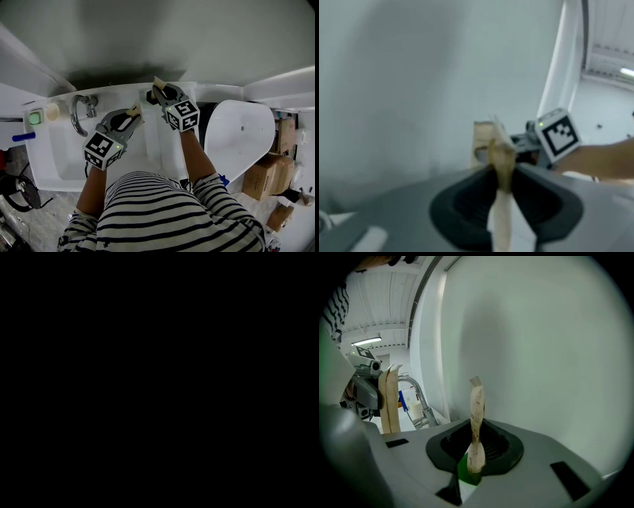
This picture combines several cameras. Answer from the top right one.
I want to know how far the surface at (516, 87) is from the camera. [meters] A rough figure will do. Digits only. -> 0.59
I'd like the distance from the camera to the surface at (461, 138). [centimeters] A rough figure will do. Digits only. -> 45
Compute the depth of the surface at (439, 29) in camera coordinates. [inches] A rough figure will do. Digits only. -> 10
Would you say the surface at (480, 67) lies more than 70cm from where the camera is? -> nope
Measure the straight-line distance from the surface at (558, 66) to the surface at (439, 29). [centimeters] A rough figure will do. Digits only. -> 112
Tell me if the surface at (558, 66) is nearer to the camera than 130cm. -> yep
